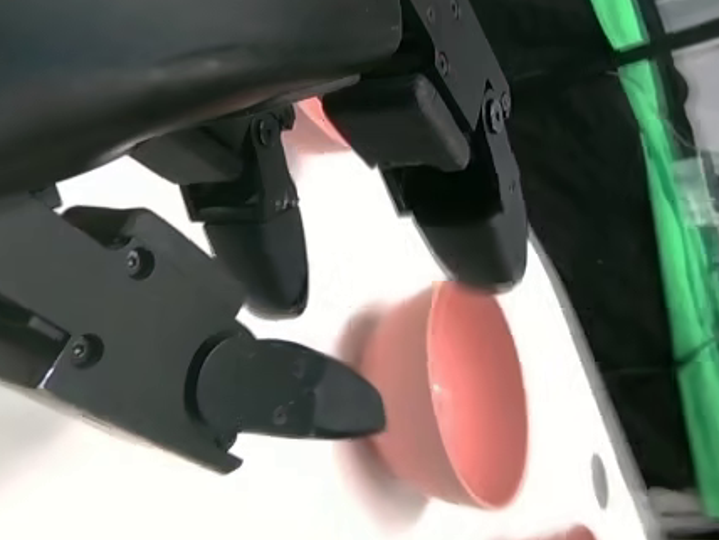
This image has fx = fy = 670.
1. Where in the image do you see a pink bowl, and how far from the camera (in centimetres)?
(454, 396), 40 cm
